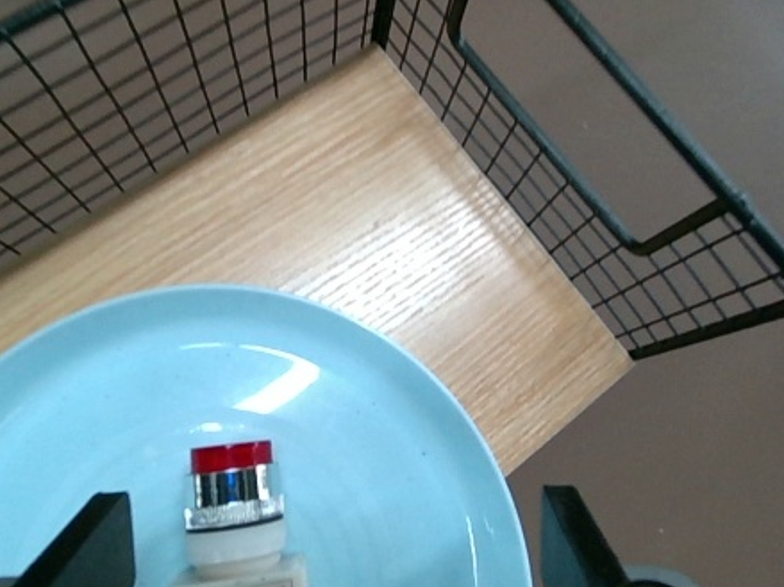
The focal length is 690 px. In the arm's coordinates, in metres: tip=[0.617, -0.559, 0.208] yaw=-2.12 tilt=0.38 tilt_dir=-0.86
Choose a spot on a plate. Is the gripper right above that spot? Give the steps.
Plate: at (417, 523)
Going straight down, the gripper lands at: (331, 489)
Error right in the image ≈ 0.027 m
Error up in the image ≈ -0.011 m
Image right, in the arm's axes = (cos(yaw), sin(yaw)) = (cos(-2.12), sin(-2.12)) = (-0.522, -0.853)
Image up, in the arm's axes = (-sin(yaw), cos(yaw)) = (0.853, -0.522)
Move = error right · image right + error up · image up = 0.027 · (-0.522, -0.853) + (-0.011) · (0.853, -0.522) = (-0.023, -0.017) m
Target = tip + move = (0.617, -0.559) + (-0.023, -0.017) = (0.594, -0.576) m
Length of the move = √((-0.023)² + (-0.017)²) = 0.029 m
Lined up (within 0.02 m)? 0.029 ≥ 0.02, so no
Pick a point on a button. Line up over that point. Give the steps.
Button: at (231, 496)
Going straight down, the gripper lands at: (331, 489)
Error right in the image ≈ -0.028 m
Error up in the image ≈ 0.000 m
Image right, in the arm's axes = (cos(yaw), sin(yaw)) = (cos(-2.12), sin(-2.12)) = (-0.522, -0.853)
Image up, in the arm's axes = (-sin(yaw), cos(yaw)) = (0.853, -0.522)
Move = error right · image right + error up · image up = -0.028 · (-0.522, -0.853) + 0.000 · (0.853, -0.522) = (0.015, 0.024) m
Target = tip + move = (0.617, -0.559) + (0.015, 0.024) = (0.632, -0.535) m
Length of the move = √(0.015² + 0.024²) = 0.028 m
Lined up to begin with (within 0.02 m)? 0.028 ≥ 0.02, so no
